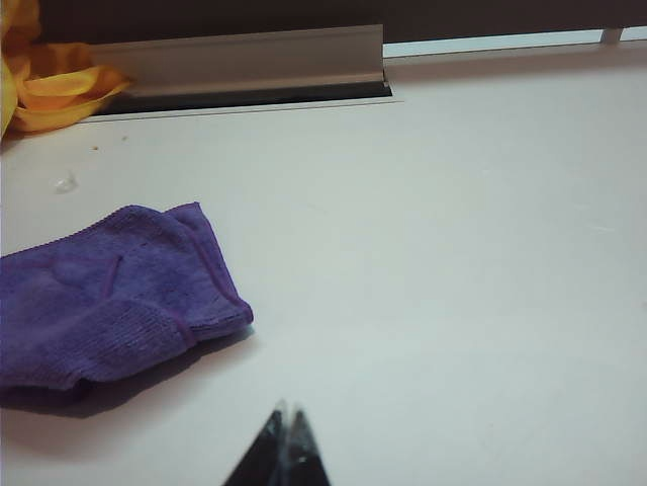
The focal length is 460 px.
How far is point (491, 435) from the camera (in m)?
0.209
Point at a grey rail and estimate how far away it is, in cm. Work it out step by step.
Position in the image: (242, 61)
Edges: (129, 78), (383, 60)
Apparent span = √((383 − 129)² + (78 − 60)²) = 255 px
Physical span ≈ 32.4 cm
Depth = focal length × physical span / apparent span = 460 × 32.4 / 255 = 58.4 cm
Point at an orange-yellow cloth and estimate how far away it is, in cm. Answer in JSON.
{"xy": [44, 82], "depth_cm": 50.9}
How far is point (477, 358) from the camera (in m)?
0.242
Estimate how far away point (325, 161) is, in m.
0.420
